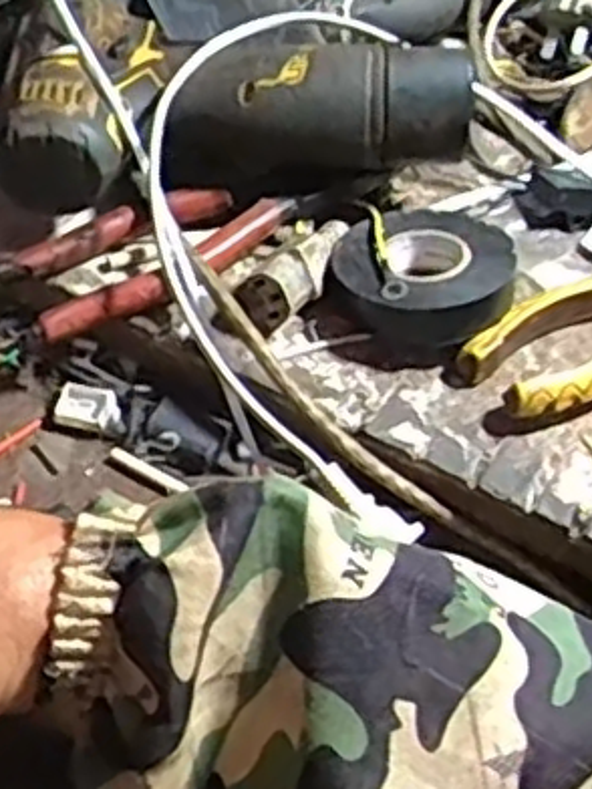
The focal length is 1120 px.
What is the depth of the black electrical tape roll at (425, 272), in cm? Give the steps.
Opposite edges: (329, 272), (517, 272)
True size: about 7.8 cm
Apparent size = 517 - 329 = 188 px
Distance from the camera = focal length * true size / apparent size = 1120 * 7.8 / 188 = 46.5 cm
